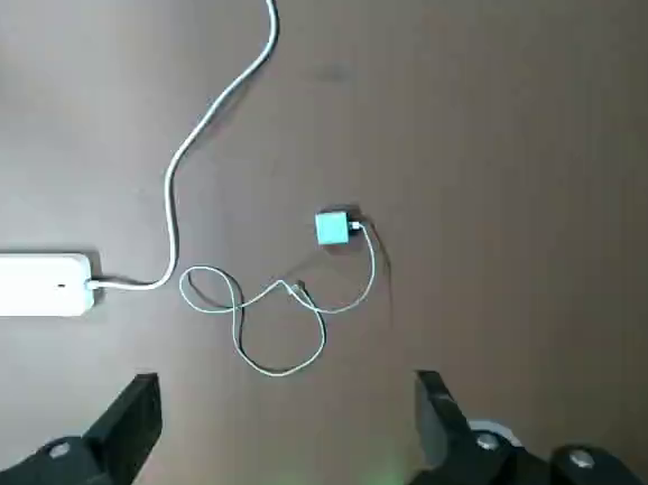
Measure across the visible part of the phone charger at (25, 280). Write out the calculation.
True size ~ 9.2 cm
Edges: (25, 253), (25, 315)
Size in pixels = 315 - 253 = 62 px
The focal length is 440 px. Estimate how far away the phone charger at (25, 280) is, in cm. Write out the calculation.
Distance from the camera = focal length * true size / size in pixels = 440 * 9.2 / 62 = 65.3 cm
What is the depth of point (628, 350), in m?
0.640
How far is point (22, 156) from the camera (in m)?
0.617
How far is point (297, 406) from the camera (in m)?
0.674
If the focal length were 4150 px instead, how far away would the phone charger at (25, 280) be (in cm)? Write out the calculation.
Distance from the camera = focal length * true size / size in pixels = 4150 * 9.2 / 62 = 615.8 cm
